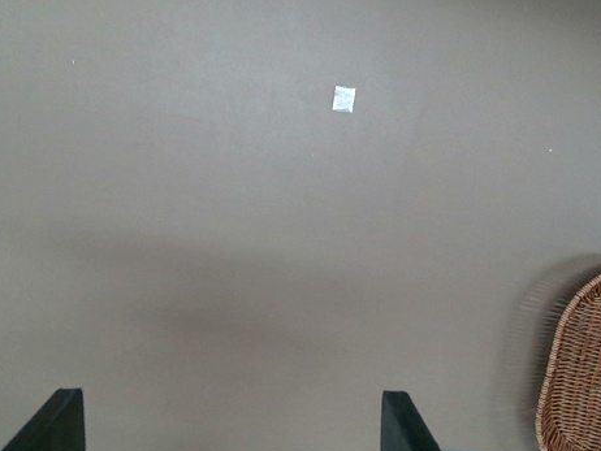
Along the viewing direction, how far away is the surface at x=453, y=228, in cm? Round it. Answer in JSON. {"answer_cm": 63}
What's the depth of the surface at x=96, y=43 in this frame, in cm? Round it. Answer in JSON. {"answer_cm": 55}
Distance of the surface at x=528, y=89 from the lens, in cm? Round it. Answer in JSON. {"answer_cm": 61}
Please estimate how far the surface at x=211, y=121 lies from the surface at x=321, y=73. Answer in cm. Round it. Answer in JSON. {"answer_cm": 14}
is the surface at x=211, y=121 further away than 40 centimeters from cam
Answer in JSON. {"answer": true}
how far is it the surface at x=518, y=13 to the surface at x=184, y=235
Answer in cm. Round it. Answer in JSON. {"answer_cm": 47}
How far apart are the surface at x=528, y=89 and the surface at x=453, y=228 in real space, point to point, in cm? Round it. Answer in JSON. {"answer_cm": 19}
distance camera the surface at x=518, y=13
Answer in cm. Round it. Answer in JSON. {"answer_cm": 59}
